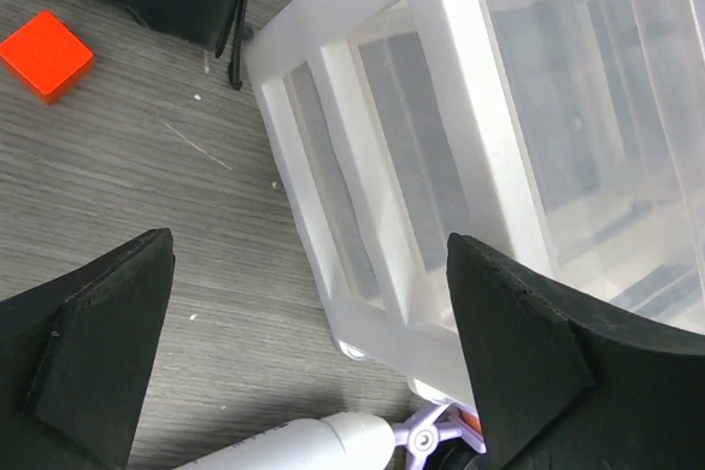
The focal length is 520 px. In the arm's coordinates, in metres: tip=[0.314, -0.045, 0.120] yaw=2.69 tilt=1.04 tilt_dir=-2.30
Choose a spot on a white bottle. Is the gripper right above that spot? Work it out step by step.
White bottle: pixel (345, 440)
Going straight down, the gripper lands at: (216, 244)
Error right in the image ≈ 0.053 m
Error up in the image ≈ -0.087 m
Image right, in the arm's axes = (cos(yaw), sin(yaw)) = (cos(2.69), sin(2.69)) = (-0.900, 0.436)
Image up, in the arm's axes = (-sin(yaw), cos(yaw)) = (-0.436, -0.900)
Move = error right × image right + error up × image up = 0.053 × (-0.900, 0.436) + (-0.087) × (-0.436, -0.900) = (-0.010, 0.101) m
Goal = tip + move = (0.314, -0.045) + (-0.010, 0.101) = (0.304, 0.056) m
Distance to move = √((-0.010)² + 0.101²) = 0.101 m
Lined up (within 0.02 m)? 0.101 ≥ 0.02, so no
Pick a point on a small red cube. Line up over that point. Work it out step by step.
Small red cube: pixel (42, 53)
Going straight down, the gripper lands at: (216, 244)
Error right in the image ≈ -0.075 m
Error up in the image ≈ 0.072 m
Image right, in the arm's axes = (cos(yaw), sin(yaw)) = (cos(2.69), sin(2.69)) = (-0.900, 0.436)
Image up, in the arm's axes = (-sin(yaw), cos(yaw)) = (-0.436, -0.900)
Move = error right × image right + error up × image up = -0.075 × (-0.900, 0.436) + 0.072 × (-0.436, -0.900) = (0.036, -0.098) m
Goal = tip + move = (0.314, -0.045) + (0.036, -0.098) = (0.350, -0.143) m
Distance to move = √(0.036² + (-0.098)²) = 0.104 m
Already lined up (within 0.02 m)? 0.104 ≥ 0.02, so no
